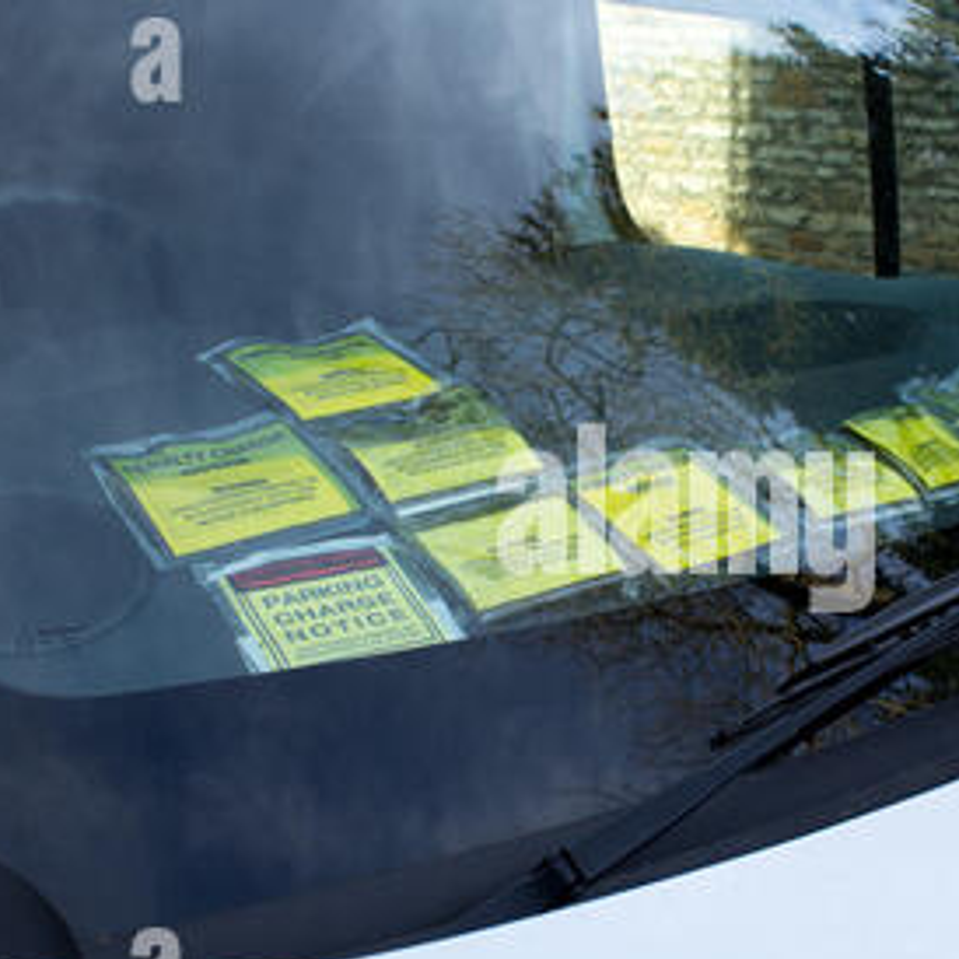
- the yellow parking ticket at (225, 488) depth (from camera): 125 centimetres
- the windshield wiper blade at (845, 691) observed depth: 120 centimetres
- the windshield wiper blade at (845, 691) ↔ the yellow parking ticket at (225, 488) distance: 37 centimetres
